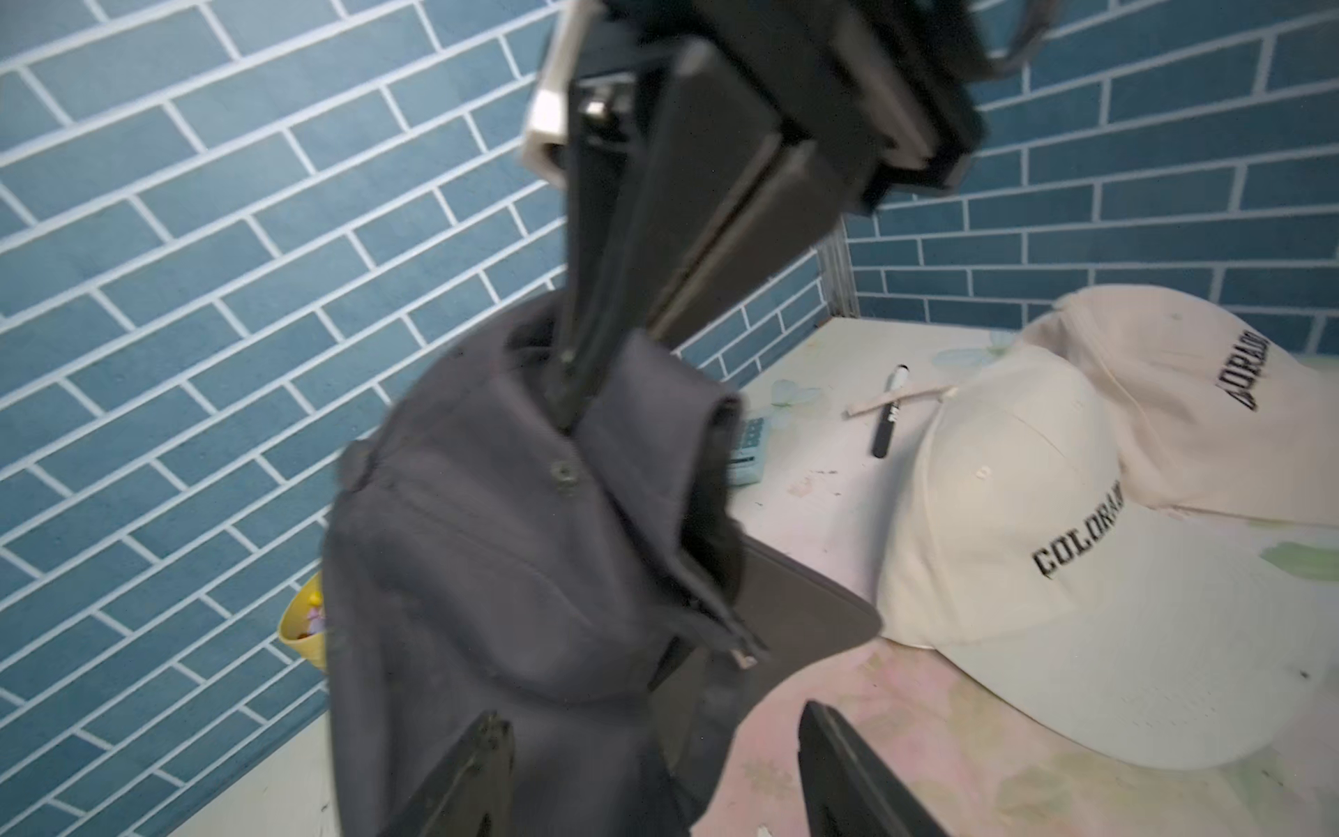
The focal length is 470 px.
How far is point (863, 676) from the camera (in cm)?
32.3
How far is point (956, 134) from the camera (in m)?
0.090
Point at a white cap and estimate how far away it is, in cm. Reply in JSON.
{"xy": [1192, 443], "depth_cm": 33.2}
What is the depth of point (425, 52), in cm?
45.6
